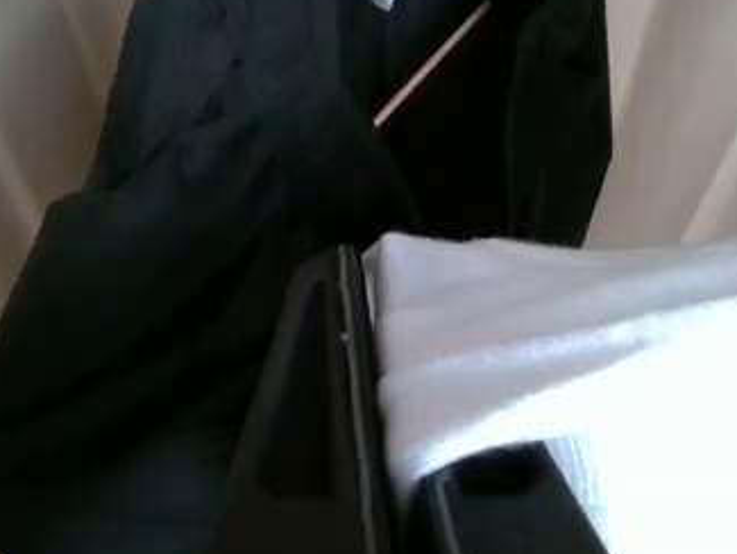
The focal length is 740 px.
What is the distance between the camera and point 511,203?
0.374 m

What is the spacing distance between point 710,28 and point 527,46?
49.5cm

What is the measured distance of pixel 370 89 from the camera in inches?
13.08

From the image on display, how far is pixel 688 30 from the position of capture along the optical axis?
74.9 centimetres

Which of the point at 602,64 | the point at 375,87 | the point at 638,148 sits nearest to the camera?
the point at 375,87

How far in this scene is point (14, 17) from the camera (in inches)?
24.14

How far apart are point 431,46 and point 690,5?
0.481 metres

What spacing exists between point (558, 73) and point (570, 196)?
9.3cm

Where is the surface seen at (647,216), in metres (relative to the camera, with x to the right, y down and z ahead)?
(0.343, -0.075, 0.961)

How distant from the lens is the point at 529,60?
357 mm

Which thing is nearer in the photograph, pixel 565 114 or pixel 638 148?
pixel 565 114

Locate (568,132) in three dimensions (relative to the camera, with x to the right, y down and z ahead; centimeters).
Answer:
(11.0, -8.1, 43.0)

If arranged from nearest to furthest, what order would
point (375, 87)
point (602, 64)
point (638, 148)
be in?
point (375, 87), point (602, 64), point (638, 148)

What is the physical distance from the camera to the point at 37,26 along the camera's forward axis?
2.054ft

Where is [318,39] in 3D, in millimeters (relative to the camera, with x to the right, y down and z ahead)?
(-16, -70, 222)

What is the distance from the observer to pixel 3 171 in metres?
0.722

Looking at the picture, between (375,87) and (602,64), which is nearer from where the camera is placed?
(375,87)

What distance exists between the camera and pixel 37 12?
2.025ft

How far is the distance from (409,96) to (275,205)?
0.479 feet

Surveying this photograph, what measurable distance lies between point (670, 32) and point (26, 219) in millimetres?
681

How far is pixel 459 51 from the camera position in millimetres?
362

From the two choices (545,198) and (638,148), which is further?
(638,148)

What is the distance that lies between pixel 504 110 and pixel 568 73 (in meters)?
0.071
